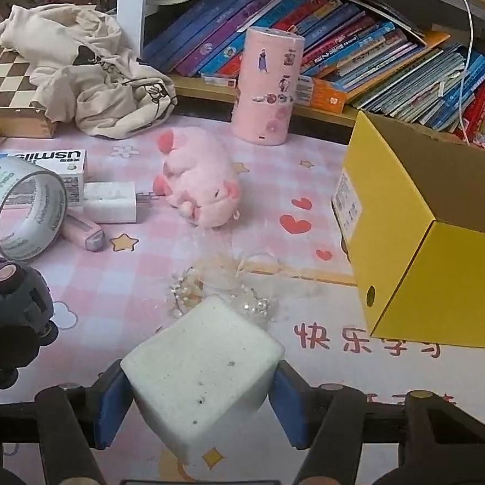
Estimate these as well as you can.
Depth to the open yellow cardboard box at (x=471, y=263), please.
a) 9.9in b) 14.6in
a
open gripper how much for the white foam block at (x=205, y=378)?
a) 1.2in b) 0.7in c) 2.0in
c
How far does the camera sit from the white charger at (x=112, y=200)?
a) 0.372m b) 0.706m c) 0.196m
a
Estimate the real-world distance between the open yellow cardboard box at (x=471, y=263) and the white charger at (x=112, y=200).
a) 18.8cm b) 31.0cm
b
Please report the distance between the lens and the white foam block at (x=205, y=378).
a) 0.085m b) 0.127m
b
